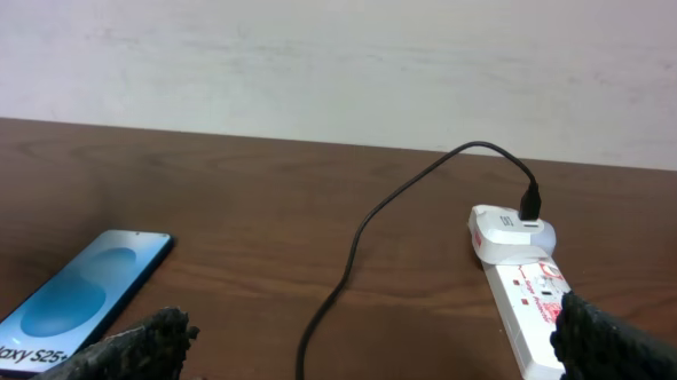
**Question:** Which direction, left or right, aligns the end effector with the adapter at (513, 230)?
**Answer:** Right, I think.

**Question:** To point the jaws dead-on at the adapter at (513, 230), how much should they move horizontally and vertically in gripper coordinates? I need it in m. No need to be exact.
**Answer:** Go 0.14 m right and 0.09 m down.

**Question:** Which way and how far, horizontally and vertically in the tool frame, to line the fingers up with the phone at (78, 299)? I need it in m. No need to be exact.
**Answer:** Move the gripper 0.22 m left and 0.12 m down.

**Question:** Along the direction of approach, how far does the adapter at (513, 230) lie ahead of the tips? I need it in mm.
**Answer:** About 223 mm, forward only.

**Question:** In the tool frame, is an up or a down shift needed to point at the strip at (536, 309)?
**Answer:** Move the gripper down.

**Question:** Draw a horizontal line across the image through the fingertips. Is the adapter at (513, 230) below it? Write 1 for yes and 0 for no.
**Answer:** 0.

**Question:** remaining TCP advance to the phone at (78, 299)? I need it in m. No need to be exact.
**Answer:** About 0.16 m along the axis.

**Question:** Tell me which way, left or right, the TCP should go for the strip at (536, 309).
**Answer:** Looks like right.

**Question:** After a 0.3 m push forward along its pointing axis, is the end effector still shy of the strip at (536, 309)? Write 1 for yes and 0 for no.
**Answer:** 0

